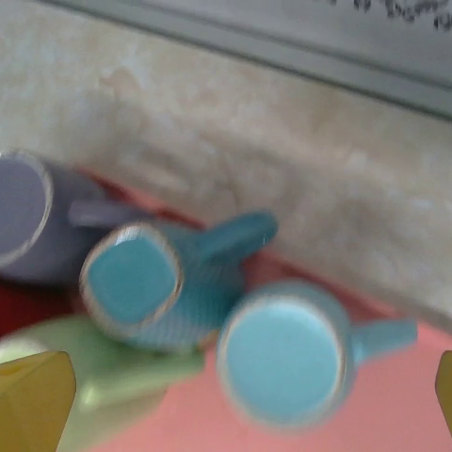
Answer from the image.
If y counts upward from the bottom of the image, does max(y of the purple mug at (30, 217), y of the pale green mug at (122, 380)) equal the y of the purple mug at (30, 217)?
yes
If the pink tray at (390, 413) were pushed a little toward the right edge of the frame, would it get farther from the centre?
yes
If the pale green mug at (122, 380) were stacked directly on top of the purple mug at (30, 217), which way would the pale green mug at (122, 380) have to shift sideways in the image: right or left?
left
Sliding the camera sideways to get the pale green mug at (122, 380) out of the shot quickest, which way should it move, left or right?
right
Which of the gripper's sides, right or left, faces away from the purple mug at (30, 217) from the wrist camera's view?
right
